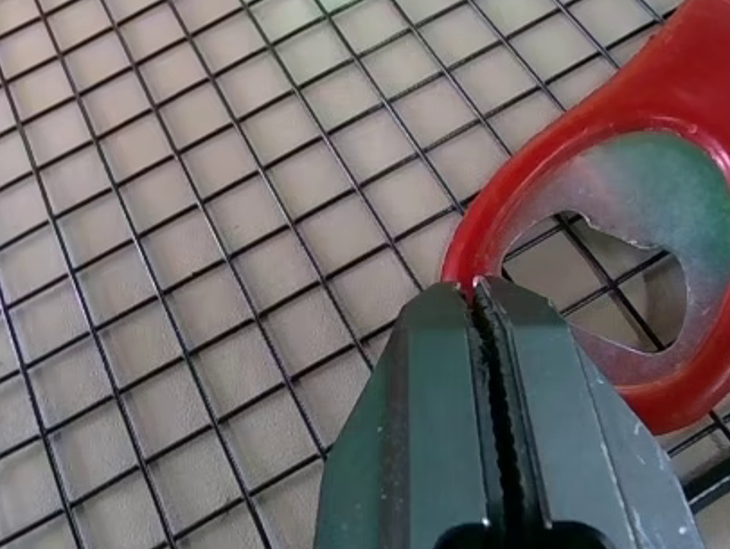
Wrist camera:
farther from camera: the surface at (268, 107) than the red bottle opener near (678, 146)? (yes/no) yes
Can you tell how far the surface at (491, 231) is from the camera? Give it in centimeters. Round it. I'd estimate 14 centimeters.
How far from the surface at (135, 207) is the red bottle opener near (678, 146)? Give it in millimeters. I get 107 millimeters.
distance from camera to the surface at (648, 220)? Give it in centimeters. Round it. Around 14 centimeters.
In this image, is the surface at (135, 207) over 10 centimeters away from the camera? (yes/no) yes
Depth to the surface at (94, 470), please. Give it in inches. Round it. Around 5 inches.
